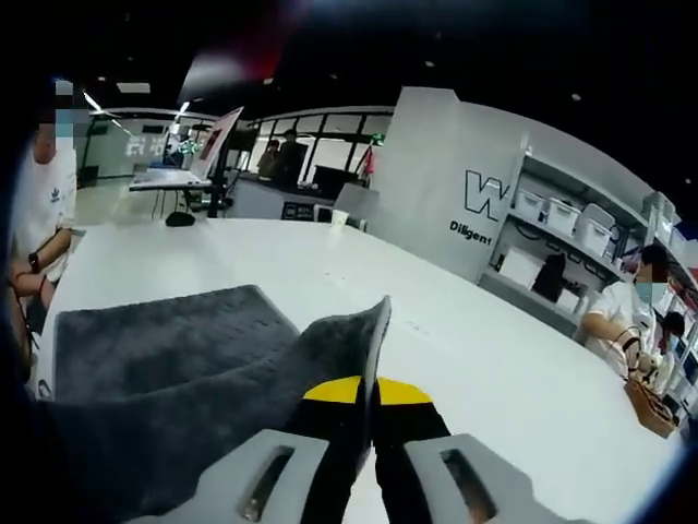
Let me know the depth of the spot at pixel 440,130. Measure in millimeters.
The distance from the camera to the spot at pixel 440,130 is 2250 millimeters.
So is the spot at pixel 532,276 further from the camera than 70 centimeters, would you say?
Yes.
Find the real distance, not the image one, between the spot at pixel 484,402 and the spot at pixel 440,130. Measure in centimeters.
Measured in 3D, the distance from the spot at pixel 484,402 to the spot at pixel 440,130 is 285.3 centimeters.
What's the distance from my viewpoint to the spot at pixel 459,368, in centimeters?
The estimated depth of the spot at pixel 459,368 from the camera is 32.4 centimeters.
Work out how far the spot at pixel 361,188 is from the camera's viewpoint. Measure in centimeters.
The distance from the camera to the spot at pixel 361,188 is 250.2 centimeters.
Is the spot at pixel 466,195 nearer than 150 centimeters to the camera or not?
No.
